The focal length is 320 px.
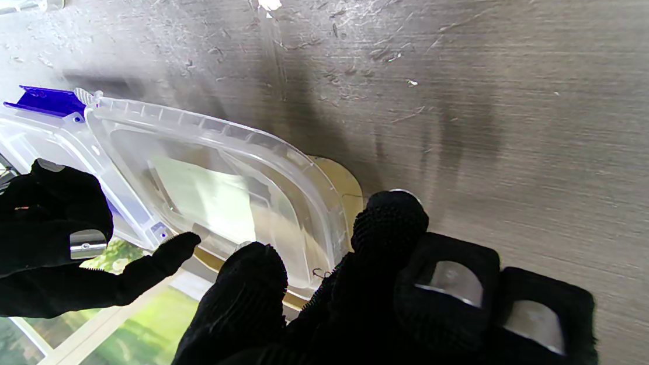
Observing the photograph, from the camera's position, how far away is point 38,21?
28.0 cm

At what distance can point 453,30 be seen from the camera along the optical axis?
122 mm

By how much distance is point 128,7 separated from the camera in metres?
0.21

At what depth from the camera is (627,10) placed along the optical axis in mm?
94

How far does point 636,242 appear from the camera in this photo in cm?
13.2

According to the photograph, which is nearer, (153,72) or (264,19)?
(264,19)

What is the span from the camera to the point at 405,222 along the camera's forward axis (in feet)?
0.34

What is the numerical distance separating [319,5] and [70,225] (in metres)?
0.16

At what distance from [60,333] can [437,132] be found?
0.67 metres

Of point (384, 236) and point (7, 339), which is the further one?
point (7, 339)

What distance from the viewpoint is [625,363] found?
6.84 inches

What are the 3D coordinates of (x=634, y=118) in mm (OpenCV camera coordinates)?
(106, -22, 108)

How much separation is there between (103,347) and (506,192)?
1.902 ft

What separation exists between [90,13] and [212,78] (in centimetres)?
11.2

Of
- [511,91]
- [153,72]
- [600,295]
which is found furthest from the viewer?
[153,72]

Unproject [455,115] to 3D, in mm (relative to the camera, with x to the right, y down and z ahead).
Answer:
(57, -29, 141)

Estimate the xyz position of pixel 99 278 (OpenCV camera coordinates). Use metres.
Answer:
(-0.134, 0.057, 0.188)

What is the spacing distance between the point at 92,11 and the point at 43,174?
0.407 feet

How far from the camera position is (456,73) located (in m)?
0.13

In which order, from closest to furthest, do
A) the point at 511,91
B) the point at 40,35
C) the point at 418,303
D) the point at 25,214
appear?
the point at 418,303 < the point at 511,91 < the point at 25,214 < the point at 40,35

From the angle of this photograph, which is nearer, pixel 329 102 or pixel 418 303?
pixel 418 303

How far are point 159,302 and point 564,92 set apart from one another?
1.910 ft

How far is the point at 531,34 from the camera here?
0.11m
